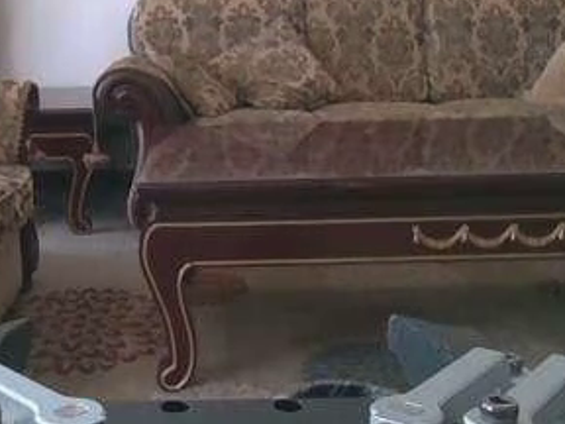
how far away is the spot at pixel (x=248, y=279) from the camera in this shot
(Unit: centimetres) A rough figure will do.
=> Approximately 258 cm.
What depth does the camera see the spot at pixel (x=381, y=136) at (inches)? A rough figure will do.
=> Depth: 87 in.
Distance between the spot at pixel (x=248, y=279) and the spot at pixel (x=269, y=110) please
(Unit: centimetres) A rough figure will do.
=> Roughly 85 cm.
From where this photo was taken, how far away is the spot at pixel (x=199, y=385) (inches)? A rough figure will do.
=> Close to 74 in.
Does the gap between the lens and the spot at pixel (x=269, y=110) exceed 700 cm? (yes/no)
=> No
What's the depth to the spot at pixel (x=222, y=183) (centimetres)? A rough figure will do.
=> Close to 169 cm.
